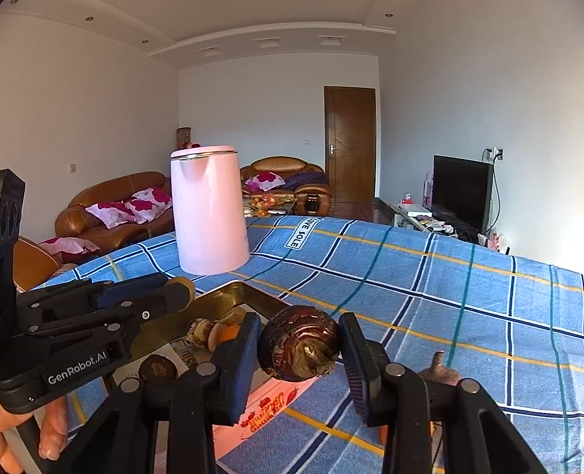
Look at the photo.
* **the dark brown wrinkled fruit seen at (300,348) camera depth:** 4 inches
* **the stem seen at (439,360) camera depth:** 6 inches
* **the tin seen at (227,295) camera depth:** 12 inches
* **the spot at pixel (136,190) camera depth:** 106 inches
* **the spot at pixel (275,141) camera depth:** 164 inches
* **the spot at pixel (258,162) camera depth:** 154 inches
